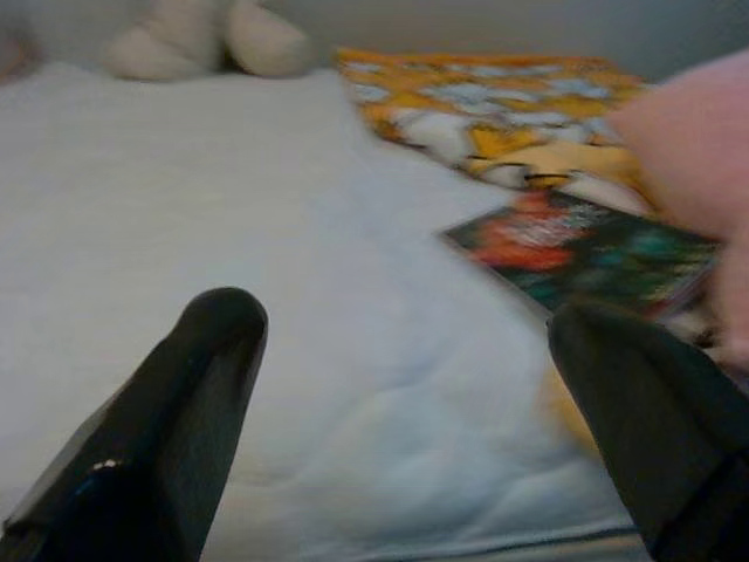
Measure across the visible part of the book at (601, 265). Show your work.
Actual size ≈ 21.6 cm
Edges: (463, 223), (695, 295)
Size in the image = sqrt((695 - 463)^2 + (295 - 223)^2) = 243 px
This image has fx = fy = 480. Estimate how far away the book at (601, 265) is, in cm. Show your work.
Depth = focal length * actual size / size in the image = 480 * 21.6 / 243 = 42.7 cm
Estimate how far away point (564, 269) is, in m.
0.41
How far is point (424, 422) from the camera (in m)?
0.32
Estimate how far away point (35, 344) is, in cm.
34.1
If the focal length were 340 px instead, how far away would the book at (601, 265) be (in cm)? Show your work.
Depth = focal length * actual size / size in the image = 340 * 21.6 / 243 = 30.2 cm
